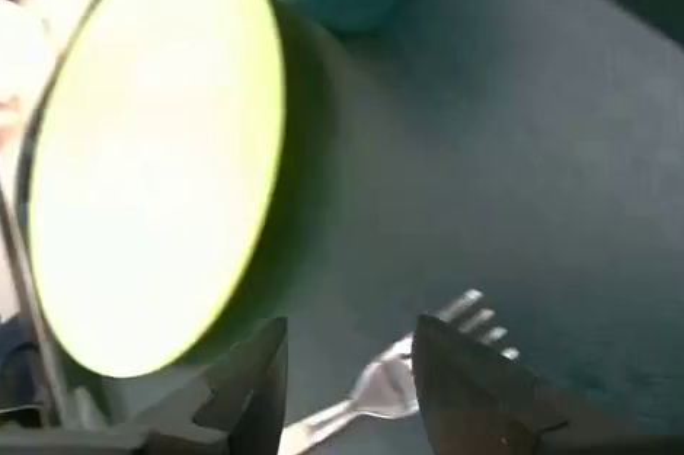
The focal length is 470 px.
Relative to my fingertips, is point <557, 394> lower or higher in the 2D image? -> lower
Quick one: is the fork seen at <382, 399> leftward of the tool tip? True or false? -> false
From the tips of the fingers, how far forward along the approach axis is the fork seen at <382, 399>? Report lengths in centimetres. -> 5.3 cm
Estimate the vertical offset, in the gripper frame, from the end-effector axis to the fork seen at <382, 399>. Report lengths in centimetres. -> 5.8 cm down
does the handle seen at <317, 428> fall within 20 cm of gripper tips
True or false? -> true
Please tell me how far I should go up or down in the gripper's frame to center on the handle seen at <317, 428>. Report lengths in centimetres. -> 7.7 cm down
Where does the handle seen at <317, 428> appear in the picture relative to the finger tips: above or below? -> below
